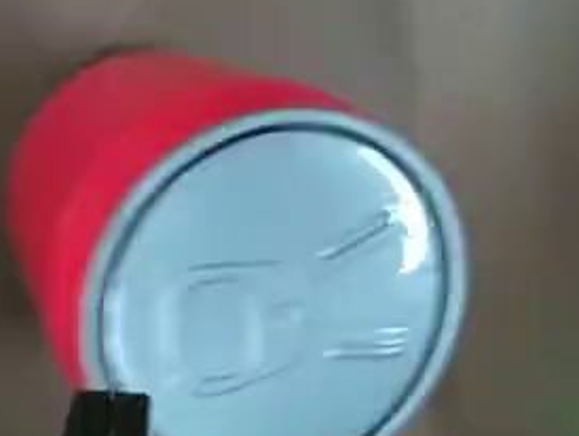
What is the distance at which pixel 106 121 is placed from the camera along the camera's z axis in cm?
36.9

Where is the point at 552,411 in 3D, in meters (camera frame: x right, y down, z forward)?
(0.206, 0.153, 0.703)

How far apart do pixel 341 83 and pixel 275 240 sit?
9.75 inches

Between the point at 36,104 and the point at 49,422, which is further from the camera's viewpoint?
the point at 49,422

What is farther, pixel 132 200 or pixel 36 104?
pixel 36 104

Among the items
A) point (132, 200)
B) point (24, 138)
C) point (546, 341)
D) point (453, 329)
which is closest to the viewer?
point (132, 200)

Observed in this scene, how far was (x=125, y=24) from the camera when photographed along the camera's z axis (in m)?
0.484

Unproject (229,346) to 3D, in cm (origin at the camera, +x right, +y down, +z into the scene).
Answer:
(-2.5, 5.1, 33.0)

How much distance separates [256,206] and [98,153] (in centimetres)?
7.8

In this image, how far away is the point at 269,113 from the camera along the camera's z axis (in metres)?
0.316

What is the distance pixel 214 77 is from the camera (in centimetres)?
37.4

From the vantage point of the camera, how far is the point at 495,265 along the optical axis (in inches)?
25.29

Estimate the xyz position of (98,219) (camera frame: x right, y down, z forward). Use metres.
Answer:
(-0.076, 0.000, 0.319)

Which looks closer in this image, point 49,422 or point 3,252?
point 3,252

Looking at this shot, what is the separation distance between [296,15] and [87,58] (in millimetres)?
139

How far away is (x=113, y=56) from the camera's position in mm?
484

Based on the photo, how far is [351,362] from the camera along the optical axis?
1.169 feet

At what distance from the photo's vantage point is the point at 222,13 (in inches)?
20.00

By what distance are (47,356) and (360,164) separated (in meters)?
0.280

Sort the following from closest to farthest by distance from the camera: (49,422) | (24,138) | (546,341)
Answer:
1. (24,138)
2. (49,422)
3. (546,341)

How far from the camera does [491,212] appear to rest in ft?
2.063

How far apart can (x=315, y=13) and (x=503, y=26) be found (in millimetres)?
144

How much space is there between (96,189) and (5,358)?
0.734 ft
